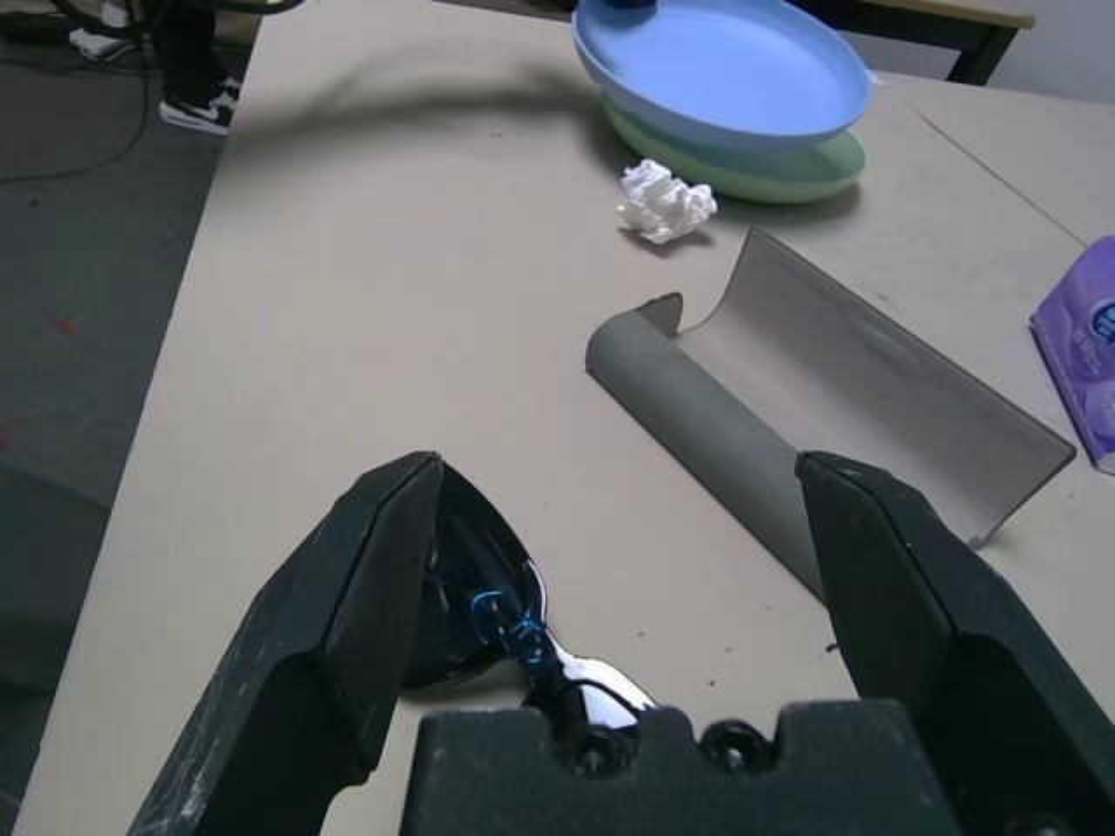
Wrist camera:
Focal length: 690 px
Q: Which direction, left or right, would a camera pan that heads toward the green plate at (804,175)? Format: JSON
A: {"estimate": "right"}
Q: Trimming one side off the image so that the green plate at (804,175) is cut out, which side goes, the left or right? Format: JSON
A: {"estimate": "right"}
